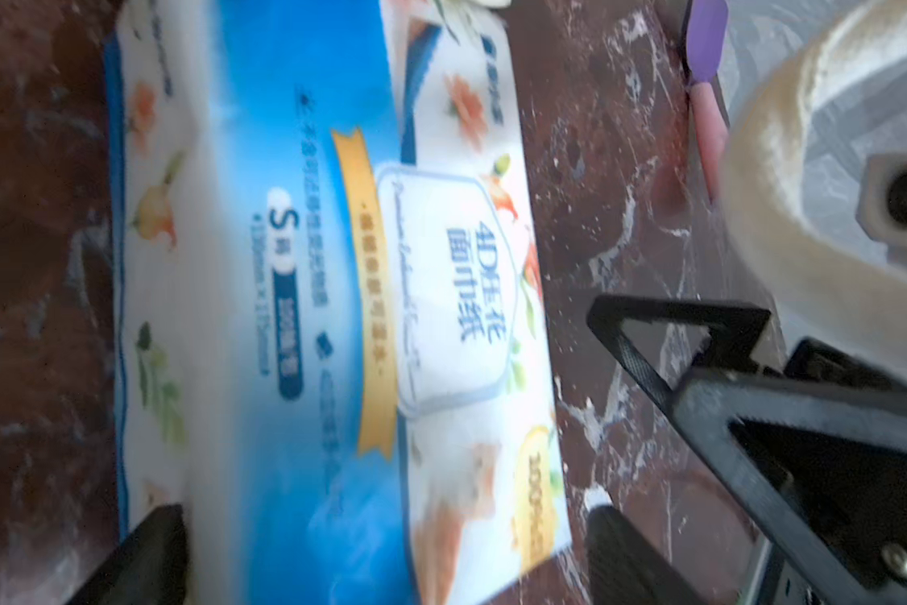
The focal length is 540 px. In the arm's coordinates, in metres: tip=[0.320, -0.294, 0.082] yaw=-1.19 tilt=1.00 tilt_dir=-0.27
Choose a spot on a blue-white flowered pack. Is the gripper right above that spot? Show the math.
Blue-white flowered pack: pixel (339, 409)
Going straight down, the gripper lands at: (392, 534)
Offset right in the picture ≈ -0.013 m
Offset up in the picture ≈ 0.020 m
Picture right, in the arm's axes = (cos(yaw), sin(yaw)) = (cos(-1.19), sin(-1.19)) = (0.372, -0.928)
Picture up, in the arm's axes = (-sin(yaw), cos(yaw)) = (0.928, 0.372)
Move = offset right · picture right + offset up · picture up = -0.013 · (0.372, -0.928) + 0.020 · (0.928, 0.372) = (0.014, 0.020) m
Target = tip + move = (0.320, -0.294) + (0.014, 0.020) = (0.334, -0.274) m
Length of the move = √(0.014² + 0.020²) = 0.024 m
Lined up (within 0.02 m)? 0.024 ≥ 0.02, so no
